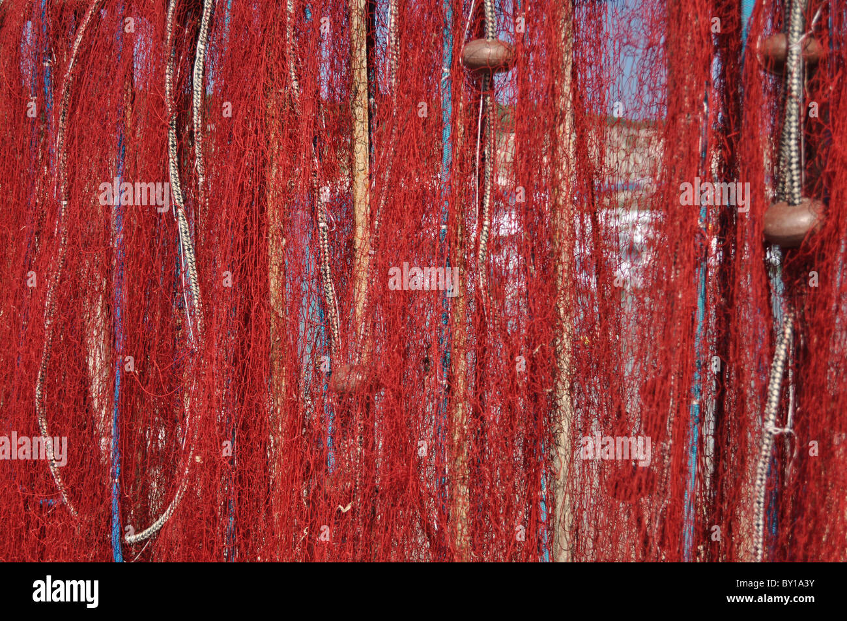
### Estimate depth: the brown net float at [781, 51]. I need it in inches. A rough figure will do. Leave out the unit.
50

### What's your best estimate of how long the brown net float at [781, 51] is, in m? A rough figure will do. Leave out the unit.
0.10

